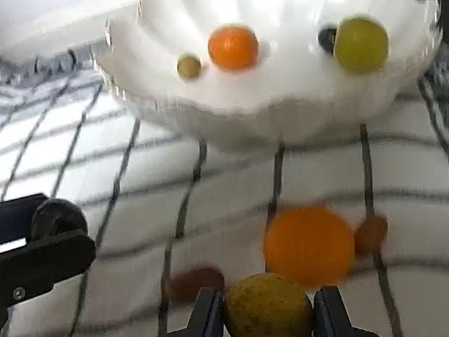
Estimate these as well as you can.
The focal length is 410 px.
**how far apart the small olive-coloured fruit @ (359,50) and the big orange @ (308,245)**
about 18.1 centimetres

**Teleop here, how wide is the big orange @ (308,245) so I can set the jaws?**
about 4.6 centimetres

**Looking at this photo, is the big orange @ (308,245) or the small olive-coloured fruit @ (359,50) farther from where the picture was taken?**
the small olive-coloured fruit

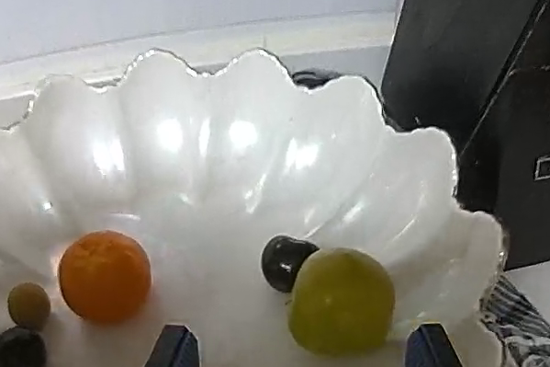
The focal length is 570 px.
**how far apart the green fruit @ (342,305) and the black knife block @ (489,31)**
about 13.1 centimetres

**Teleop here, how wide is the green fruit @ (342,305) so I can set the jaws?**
about 4.3 centimetres

